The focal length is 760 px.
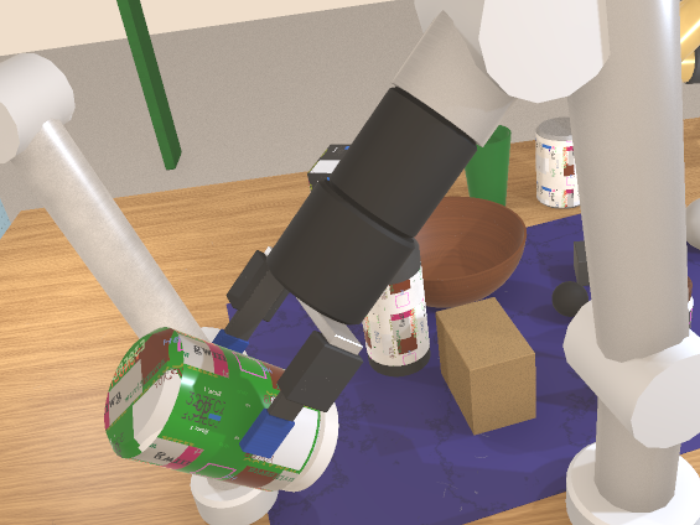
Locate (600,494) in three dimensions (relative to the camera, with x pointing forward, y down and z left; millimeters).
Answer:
(598, 184, -199)

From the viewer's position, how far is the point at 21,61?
0.52m

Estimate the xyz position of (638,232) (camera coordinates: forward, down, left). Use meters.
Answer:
(0.440, -0.018, -0.170)

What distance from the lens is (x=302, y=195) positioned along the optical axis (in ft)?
3.94

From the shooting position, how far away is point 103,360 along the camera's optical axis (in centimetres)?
90.2

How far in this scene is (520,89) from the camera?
0.38m

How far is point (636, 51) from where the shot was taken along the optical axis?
1.242 ft

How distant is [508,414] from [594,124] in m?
0.37

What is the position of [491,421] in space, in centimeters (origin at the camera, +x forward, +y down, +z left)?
(71.3, 15.0, -13.3)

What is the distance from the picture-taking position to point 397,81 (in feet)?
1.31

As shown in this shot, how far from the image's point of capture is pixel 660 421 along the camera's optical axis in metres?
0.51

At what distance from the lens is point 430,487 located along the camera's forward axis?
67.3 cm

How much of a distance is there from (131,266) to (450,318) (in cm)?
32.1

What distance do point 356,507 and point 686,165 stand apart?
75.5cm

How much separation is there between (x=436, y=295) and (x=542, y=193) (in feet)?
1.03

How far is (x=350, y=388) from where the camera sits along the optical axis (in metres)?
0.80
